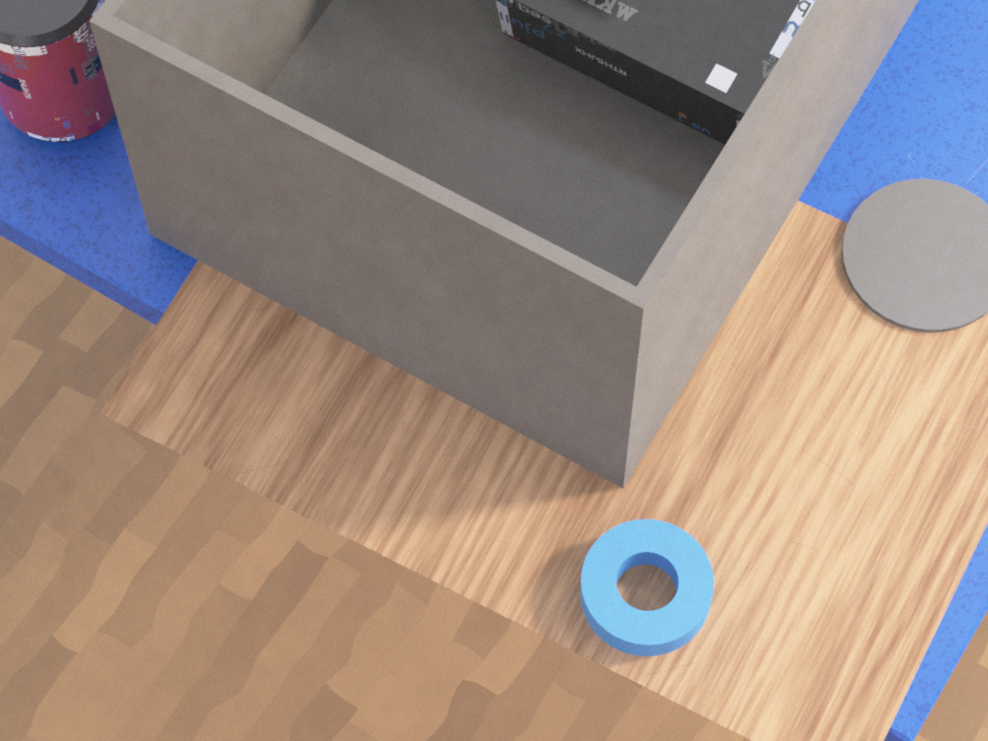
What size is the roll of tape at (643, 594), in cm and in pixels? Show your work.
Real size ~ 7.1 cm
Endpoints: (629, 653), (662, 521)
Apparent size = sqrt((662 - 629)**2 + (653 - 521)**2) = 136 px
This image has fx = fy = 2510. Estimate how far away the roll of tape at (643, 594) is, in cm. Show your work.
Distance from the camera = focal length * real size / apparent size = 2510 * 7.1 / 136 = 131.0 cm
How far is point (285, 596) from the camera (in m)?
2.274
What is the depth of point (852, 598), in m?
1.299
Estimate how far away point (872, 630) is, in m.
1.292
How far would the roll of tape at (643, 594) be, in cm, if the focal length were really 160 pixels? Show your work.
Distance from the camera = focal length * real size / apparent size = 160 * 7.1 / 136 = 8.4 cm
